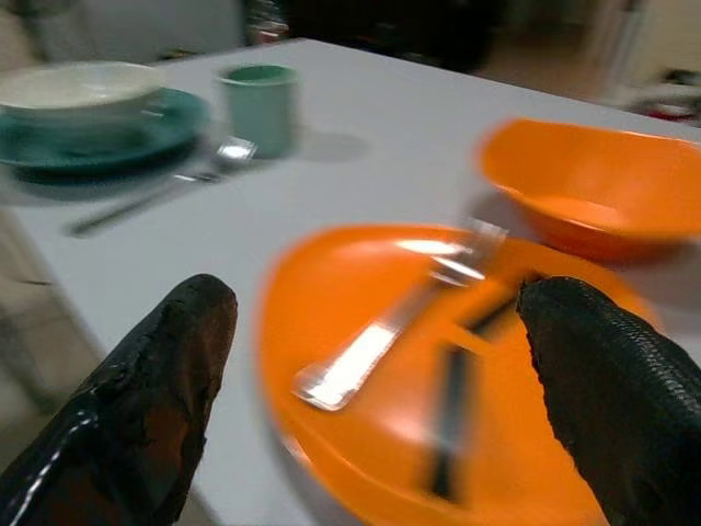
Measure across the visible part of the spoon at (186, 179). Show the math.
Actual size ~ 18.8 cm
Edge pixels: (85, 236), (253, 143)
Apparent size = sqrt((253 - 85)**2 + (236 - 143)**2) = 192 px
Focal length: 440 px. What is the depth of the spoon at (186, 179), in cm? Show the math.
Distance = focal length * actual size / apparent size = 440 * 18.8 / 192 = 43.1 cm
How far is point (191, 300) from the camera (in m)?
0.08
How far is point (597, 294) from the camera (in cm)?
8.2
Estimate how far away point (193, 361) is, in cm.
7.6
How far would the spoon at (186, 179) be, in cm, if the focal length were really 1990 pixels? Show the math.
Distance = focal length * actual size / apparent size = 1990 * 18.8 / 192 = 194.9 cm
